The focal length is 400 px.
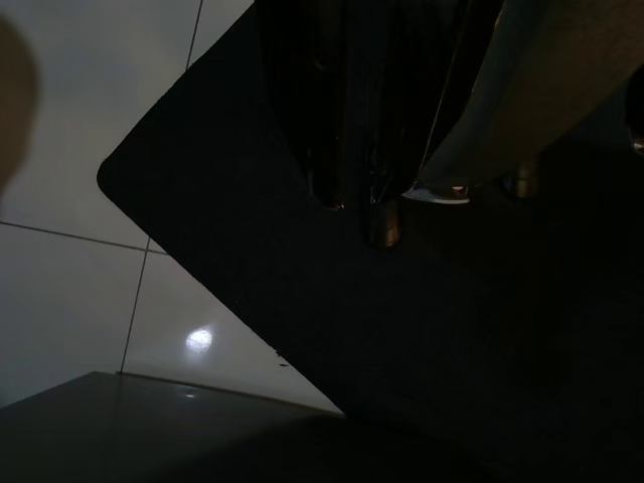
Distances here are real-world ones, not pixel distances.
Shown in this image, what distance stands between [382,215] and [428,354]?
0.25m

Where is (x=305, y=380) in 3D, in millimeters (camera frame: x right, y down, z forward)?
(-33, 230, 697)

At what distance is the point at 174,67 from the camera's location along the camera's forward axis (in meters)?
0.76

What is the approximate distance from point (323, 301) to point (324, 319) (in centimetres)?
3.1

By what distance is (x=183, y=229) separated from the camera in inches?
28.37

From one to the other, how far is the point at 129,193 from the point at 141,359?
0.30 meters

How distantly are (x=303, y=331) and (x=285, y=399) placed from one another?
0.411ft

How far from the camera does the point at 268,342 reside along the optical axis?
698mm

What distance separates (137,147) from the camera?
2.415 feet

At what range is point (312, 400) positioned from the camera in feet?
2.27

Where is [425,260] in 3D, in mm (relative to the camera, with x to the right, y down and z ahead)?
(174, 19, 690)

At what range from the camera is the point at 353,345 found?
694 millimetres

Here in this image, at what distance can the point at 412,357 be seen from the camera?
689mm

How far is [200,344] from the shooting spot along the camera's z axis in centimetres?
70.8

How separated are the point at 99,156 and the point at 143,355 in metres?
0.38

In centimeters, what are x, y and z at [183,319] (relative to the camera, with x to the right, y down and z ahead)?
(-25.1, 12.6, 71.0)

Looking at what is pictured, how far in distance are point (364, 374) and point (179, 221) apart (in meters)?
0.43

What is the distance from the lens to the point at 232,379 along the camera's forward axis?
69.9 cm
